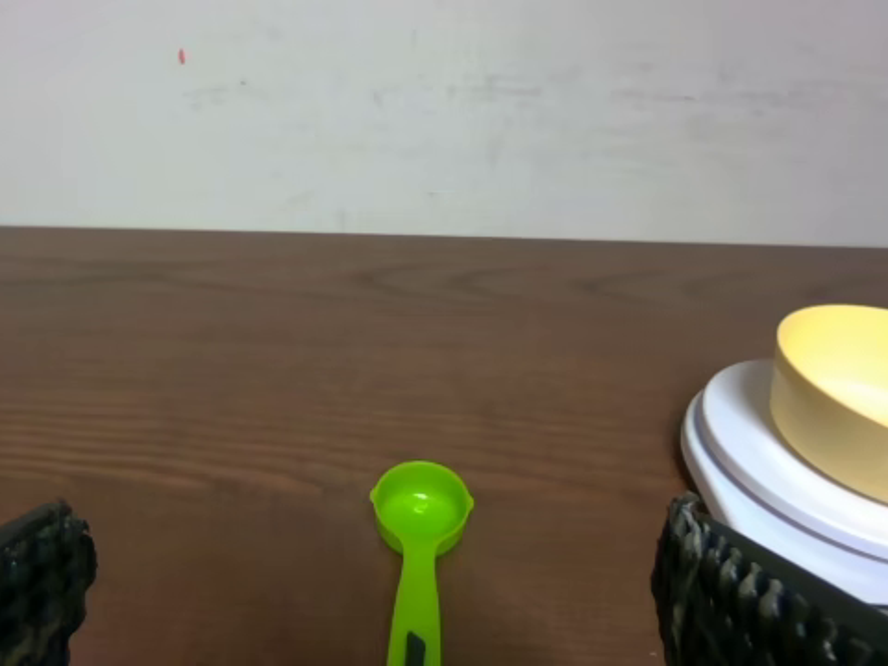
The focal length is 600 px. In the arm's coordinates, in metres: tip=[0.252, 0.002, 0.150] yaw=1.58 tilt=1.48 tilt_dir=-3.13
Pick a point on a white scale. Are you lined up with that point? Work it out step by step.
White scale: at (885, 552)
Where the gripper would land if lowered vertically: below the picture
Gap right in the picture ≈ 0.218 m
Gap up in the picture ≈ 0.106 m
Picture right, in the arm's axes = (cos(yaw), sin(yaw)) = (cos(1.58), sin(1.58)) = (-0.009, 1.000)
Picture up, in the arm's axes = (-sin(yaw), cos(yaw)) = (-1.000, -0.009)
Move = gap right × picture right + gap up × picture up = 0.218 × (-0.009, 1.000) + 0.106 × (-1.000, -0.009) = (-0.108, 0.217) m
Goal = tip + move = (0.252, 0.002) + (-0.108, 0.217) = (0.144, 0.219) m
Distance to move = √((-0.108)² + 0.217²) = 0.242 m
Lined up (within 0.02 m)? 0.242 ≥ 0.02, so no
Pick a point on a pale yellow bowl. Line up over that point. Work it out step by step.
Pale yellow bowl: at (868, 378)
Where the gripper would land if lowered vertically: below the picture
Gap right in the picture ≈ 0.262 m
Gap up in the picture ≈ 0.197 m
Picture right, in the arm's axes = (cos(yaw), sin(yaw)) = (cos(1.58), sin(1.58)) = (-0.009, 1.000)
Picture up, in the arm's axes = (-sin(yaw), cos(yaw)) = (-1.000, -0.009)
Move = gap right × picture right + gap up × picture up = 0.262 × (-0.009, 1.000) + 0.197 × (-1.000, -0.009) = (-0.199, 0.260) m
Goal = tip + move = (0.252, 0.002) + (-0.199, 0.260) = (0.053, 0.262) m
Distance to move = √((-0.199)² + 0.260²) = 0.327 m
Lined up to begin with (within 0.02 m)? 0.327 ≥ 0.02, so no
